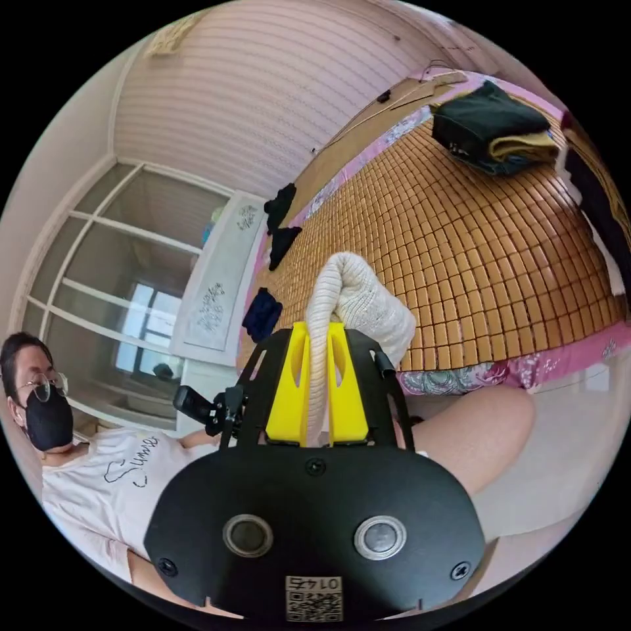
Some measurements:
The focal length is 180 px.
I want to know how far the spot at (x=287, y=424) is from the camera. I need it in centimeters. 6.2 cm from the camera.
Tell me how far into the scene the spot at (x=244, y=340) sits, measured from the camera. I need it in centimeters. Somewhere near 124.6 cm.
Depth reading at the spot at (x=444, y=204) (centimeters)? Somewhere near 30.3 cm.
